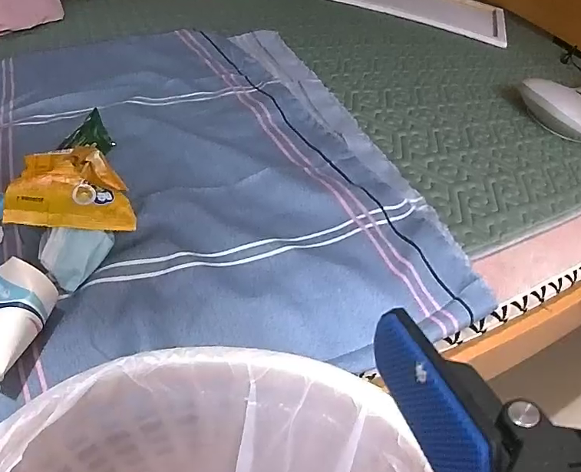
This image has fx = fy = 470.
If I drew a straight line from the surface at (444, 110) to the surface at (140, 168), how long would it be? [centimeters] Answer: 47.4cm
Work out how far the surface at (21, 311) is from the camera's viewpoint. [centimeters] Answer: 29.4cm
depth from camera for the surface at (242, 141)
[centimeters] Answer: 55.7cm
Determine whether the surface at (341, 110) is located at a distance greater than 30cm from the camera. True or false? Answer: true
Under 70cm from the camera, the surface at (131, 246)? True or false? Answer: true
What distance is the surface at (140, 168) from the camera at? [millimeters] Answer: 497mm
